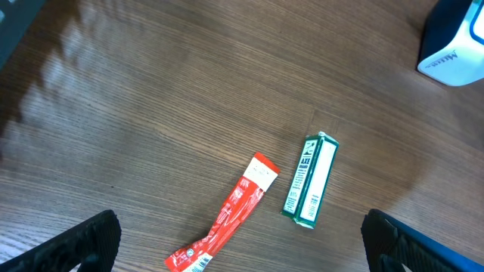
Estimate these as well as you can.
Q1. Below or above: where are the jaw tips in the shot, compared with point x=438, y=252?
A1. The jaw tips appear above point x=438, y=252 in the shot.

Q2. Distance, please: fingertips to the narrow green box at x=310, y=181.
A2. The fingertips are 17.7cm from the narrow green box at x=310, y=181.

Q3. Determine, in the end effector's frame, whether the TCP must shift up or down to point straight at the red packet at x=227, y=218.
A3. To aim directly at the red packet at x=227, y=218, the end effector must shift, in its own frame, down.

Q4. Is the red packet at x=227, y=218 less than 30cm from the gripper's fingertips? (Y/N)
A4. Y

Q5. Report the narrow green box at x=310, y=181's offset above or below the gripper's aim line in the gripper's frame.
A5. The gripper's vertical error to the narrow green box at x=310, y=181, expressed in its own frame, is 8.3cm down.

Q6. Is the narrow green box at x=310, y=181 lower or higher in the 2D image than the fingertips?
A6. In the 2D image, the narrow green box at x=310, y=181 appears higher than the fingertips.

